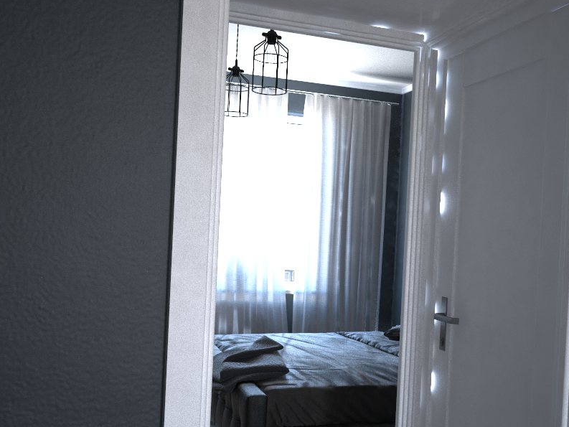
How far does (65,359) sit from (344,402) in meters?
2.40

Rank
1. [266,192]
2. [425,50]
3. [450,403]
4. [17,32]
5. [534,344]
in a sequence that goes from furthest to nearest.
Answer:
1. [266,192]
2. [425,50]
3. [450,403]
4. [534,344]
5. [17,32]

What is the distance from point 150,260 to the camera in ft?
4.54

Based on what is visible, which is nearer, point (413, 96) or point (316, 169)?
point (413, 96)

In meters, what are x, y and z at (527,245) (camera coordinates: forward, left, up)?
(2.02, -0.79, -0.10)

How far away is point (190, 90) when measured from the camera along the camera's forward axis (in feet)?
4.52

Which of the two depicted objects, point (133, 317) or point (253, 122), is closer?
point (133, 317)

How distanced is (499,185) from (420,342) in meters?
0.76

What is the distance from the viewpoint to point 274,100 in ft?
20.4

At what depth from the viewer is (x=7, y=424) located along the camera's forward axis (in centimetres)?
130

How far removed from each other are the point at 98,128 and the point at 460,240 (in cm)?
151

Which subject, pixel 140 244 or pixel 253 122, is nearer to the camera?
pixel 140 244

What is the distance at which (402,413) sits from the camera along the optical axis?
257 cm

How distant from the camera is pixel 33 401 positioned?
131 centimetres

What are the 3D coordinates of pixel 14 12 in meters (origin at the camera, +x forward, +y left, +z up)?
(1.32, 0.54, 0.40)

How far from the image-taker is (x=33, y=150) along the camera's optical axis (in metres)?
1.32

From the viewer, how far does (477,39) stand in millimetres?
2331

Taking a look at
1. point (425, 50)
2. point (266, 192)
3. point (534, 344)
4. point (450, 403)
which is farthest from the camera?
point (266, 192)

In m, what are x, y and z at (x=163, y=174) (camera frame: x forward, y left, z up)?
(1.39, 0.26, 0.08)

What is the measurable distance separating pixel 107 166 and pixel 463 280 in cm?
149

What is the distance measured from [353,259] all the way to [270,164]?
1263mm

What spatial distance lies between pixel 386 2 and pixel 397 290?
4.77 m

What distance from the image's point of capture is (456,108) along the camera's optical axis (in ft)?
8.11
